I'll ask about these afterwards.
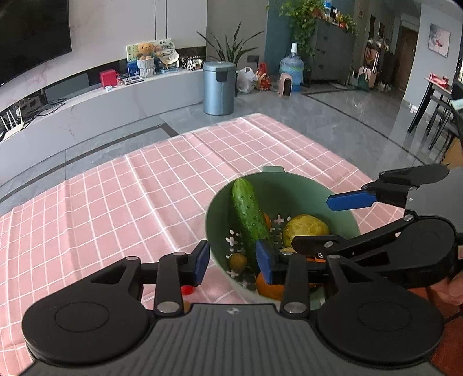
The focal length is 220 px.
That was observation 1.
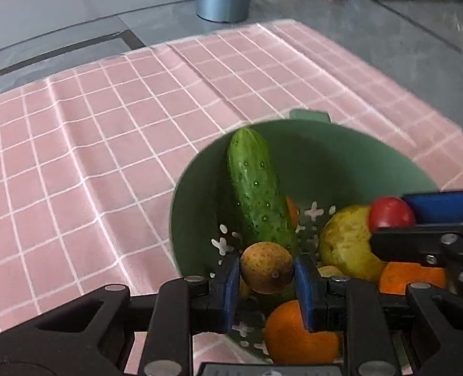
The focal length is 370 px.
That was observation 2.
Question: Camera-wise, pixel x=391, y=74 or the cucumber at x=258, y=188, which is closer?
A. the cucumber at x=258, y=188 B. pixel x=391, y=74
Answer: A

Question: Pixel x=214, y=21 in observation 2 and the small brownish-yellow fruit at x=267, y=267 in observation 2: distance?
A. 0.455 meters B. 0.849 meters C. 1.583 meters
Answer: C

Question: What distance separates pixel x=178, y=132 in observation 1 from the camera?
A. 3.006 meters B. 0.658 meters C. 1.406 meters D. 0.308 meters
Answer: C

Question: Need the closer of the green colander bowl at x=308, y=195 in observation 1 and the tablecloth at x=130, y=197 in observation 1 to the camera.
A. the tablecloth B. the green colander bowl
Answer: B

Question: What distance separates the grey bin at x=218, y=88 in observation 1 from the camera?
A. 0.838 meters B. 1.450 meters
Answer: B

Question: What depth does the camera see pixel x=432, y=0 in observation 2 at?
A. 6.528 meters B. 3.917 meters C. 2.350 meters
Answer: C

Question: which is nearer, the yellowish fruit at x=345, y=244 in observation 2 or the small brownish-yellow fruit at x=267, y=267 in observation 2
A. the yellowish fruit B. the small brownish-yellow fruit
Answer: B

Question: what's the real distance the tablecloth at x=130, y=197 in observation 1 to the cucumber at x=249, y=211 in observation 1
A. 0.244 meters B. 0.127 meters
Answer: A

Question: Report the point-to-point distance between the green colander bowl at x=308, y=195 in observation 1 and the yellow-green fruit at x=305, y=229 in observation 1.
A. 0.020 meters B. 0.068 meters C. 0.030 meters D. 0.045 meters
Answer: B

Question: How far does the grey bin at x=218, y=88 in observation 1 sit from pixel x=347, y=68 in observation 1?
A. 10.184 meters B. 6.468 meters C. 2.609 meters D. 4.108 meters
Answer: C

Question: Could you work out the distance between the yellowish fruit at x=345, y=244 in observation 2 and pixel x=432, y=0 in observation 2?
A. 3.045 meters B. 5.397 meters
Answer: A

